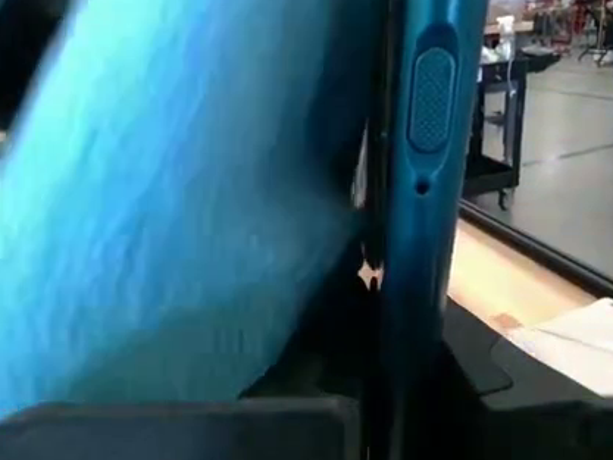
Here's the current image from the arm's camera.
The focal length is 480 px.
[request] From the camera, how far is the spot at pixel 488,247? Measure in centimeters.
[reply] 61.0cm
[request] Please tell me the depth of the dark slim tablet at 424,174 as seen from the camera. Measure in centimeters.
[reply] 6.1cm
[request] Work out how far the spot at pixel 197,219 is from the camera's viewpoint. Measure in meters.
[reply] 0.067m
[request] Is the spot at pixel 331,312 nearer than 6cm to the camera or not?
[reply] no
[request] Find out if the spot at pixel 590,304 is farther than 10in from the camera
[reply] yes
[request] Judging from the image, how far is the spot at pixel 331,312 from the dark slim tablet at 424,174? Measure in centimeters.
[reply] 3.0cm
